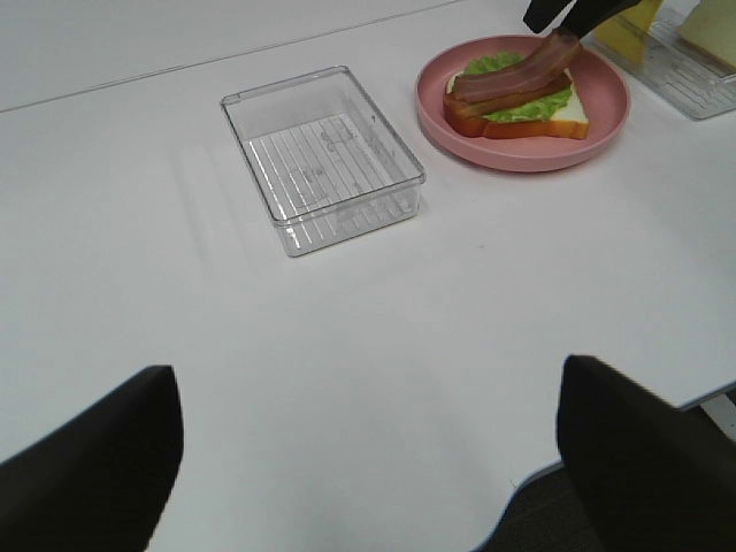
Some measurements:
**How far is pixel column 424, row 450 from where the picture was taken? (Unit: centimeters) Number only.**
36.3

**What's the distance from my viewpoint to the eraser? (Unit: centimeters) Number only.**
no eraser in view

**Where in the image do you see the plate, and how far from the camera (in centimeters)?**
column 524, row 159, 51.2 centimeters

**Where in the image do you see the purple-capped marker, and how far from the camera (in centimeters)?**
not visible

